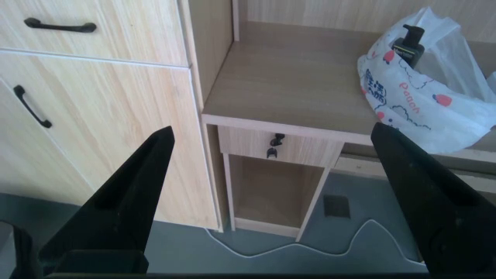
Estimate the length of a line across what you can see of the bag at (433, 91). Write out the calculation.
True size ≈ 28.5 cm
Endpoints: (387, 31), (474, 144)
Size in pixels = sqrt((474 - 387)^2 + (144 - 31)^2) = 143 px
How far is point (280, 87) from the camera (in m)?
0.585
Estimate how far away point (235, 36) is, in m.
0.698
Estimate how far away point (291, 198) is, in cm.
100.7
